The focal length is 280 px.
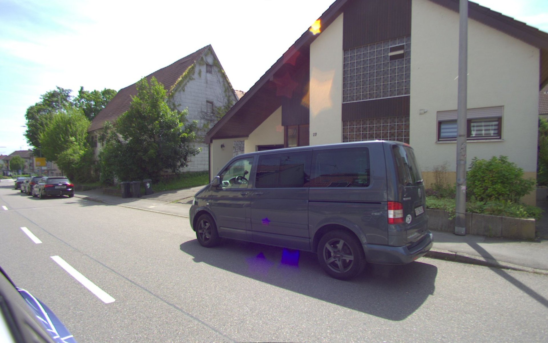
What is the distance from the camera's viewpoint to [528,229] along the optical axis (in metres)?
5.35

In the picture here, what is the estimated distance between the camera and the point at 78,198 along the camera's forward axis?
19206 mm

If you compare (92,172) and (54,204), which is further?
(92,172)

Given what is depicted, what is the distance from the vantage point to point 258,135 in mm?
16312

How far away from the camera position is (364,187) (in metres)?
3.82

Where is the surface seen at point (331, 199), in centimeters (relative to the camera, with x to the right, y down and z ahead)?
(88, 41, 406)

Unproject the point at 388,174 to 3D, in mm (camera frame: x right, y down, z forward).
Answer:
(1533, 50, 3664)

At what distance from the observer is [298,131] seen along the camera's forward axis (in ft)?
43.7

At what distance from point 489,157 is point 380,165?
7.07 m

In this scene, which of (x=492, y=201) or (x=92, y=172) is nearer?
(x=492, y=201)

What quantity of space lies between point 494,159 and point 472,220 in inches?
94.7

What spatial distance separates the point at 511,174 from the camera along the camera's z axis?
6697mm

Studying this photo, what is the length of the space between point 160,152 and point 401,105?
1483cm

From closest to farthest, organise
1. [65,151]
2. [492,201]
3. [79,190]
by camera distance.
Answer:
[492,201] → [79,190] → [65,151]

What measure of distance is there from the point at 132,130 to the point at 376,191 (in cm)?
1737

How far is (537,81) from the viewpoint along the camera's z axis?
26.0ft

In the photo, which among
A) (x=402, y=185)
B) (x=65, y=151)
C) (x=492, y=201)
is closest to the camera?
(x=402, y=185)

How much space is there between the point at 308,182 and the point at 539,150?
783 centimetres

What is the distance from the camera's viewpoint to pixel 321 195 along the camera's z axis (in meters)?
4.16

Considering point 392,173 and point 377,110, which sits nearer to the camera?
point 392,173

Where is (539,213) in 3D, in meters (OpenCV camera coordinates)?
(5.35, 0.83, 5.64)

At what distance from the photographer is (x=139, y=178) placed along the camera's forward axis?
61.6 ft

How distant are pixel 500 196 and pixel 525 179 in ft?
2.83
